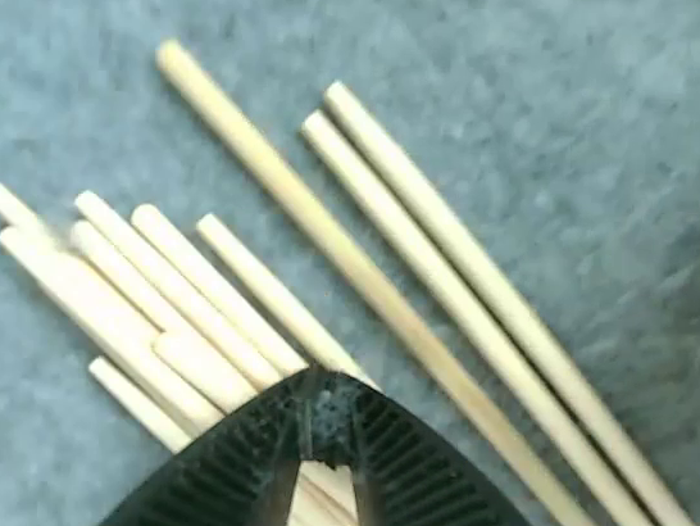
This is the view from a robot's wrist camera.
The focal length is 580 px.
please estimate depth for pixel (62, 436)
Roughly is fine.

122 millimeters.

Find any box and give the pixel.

No box in view, so I can't say.

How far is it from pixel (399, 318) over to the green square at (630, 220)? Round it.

I don't see any green square in this image.

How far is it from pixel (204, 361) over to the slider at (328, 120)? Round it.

I can't tell, because I don't see any slider.

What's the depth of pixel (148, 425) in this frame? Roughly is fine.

119 millimeters.

